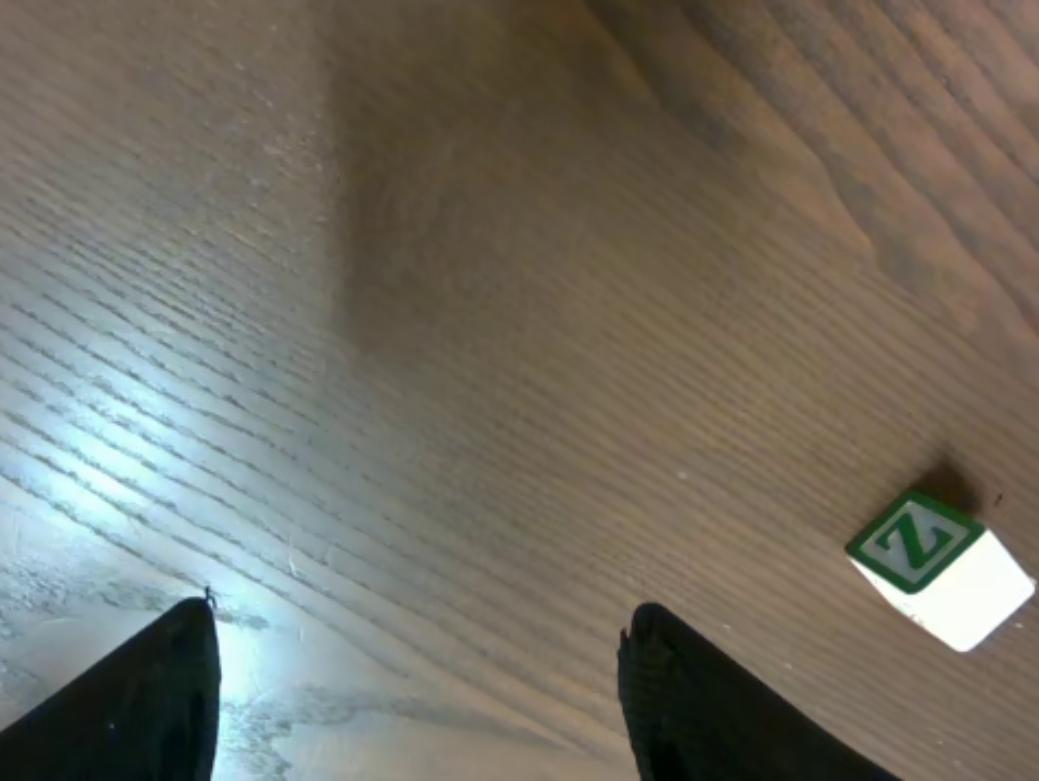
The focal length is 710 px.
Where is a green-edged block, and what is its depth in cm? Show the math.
Pixel: (921, 536)
Edges: (877, 574), (949, 507)
Span in the image = √((949 − 877)² + (574 − 507)²) = 98 px
Actual span ≈ 3.0 cm
Distance from the camera = focal length × actual span ÷ span in the image = 710 × 3.0 ÷ 98 = 21.7 cm
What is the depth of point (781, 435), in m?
0.22
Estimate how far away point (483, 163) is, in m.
0.19
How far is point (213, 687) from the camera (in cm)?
9.5
